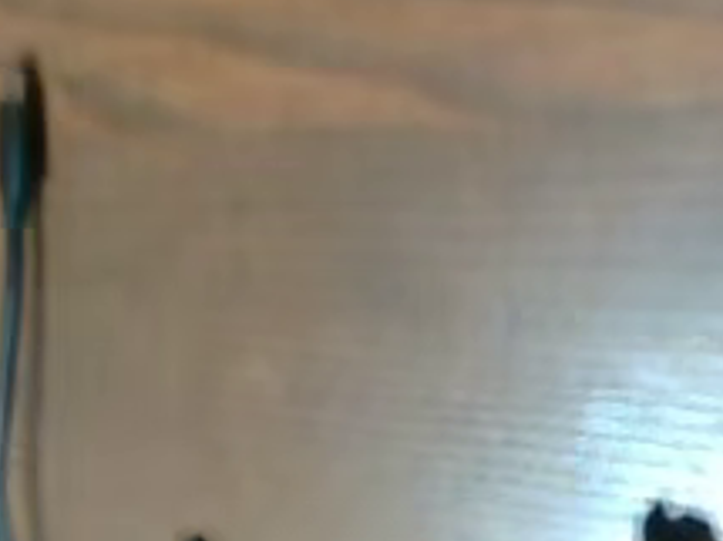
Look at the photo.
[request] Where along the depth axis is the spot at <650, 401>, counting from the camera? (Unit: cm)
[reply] 19.3
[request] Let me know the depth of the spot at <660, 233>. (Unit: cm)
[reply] 18.5
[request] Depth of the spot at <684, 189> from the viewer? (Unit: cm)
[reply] 18.2
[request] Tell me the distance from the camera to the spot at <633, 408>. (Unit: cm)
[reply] 19.5
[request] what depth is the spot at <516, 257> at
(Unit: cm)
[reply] 20.1
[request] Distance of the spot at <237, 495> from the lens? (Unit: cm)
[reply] 25.0
